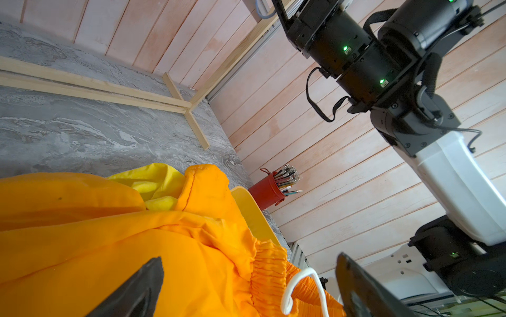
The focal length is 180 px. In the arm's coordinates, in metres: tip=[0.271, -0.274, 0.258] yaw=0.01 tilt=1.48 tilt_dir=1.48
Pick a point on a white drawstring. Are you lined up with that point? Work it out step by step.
White drawstring: at (287, 306)
Where the gripper would land if lowered vertically: (167, 305)
Error right in the picture ~ 0.091 m
Error up in the picture ~ 0.012 m
Picture right, in the arm's axes = (cos(yaw), sin(yaw)) = (cos(0.01), sin(0.01)) = (1.000, 0.010)
Picture up, in the arm's axes = (-sin(yaw), cos(yaw)) = (-0.010, 1.000)
Move = error right * picture right + error up * picture up = 0.091 * (1.000, 0.010) + 0.012 * (-0.010, 1.000) = (0.091, 0.013) m
Goal = tip + move = (0.271, -0.274) + (0.091, 0.013) = (0.362, -0.261) m
Length of the move = sqrt(0.091**2 + 0.013**2) = 0.092 m
Lined up (within 0.02 m)? 0.092 >= 0.02, so no
